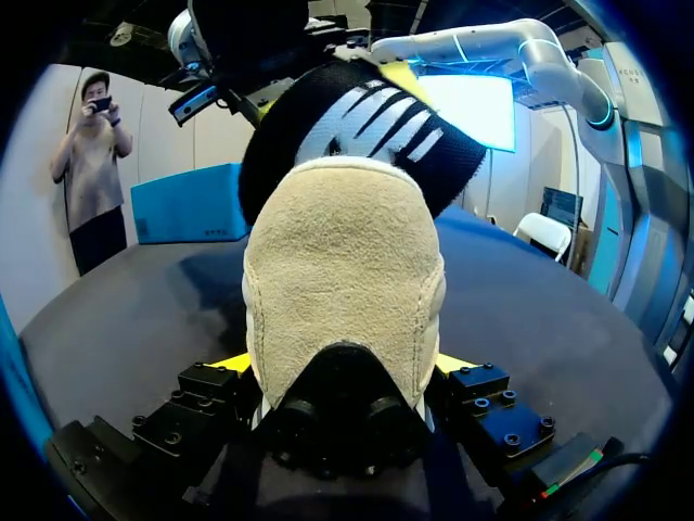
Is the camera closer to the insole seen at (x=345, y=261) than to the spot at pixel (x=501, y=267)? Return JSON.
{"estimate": true}
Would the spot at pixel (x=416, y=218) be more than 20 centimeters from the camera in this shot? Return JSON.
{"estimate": false}
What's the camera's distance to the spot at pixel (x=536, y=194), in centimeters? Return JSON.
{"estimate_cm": 183.5}
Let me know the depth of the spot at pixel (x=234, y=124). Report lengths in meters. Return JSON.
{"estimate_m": 2.046}
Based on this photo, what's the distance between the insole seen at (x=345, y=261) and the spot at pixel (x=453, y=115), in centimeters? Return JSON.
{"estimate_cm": 204.1}
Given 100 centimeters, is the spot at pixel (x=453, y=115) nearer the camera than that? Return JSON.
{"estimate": false}
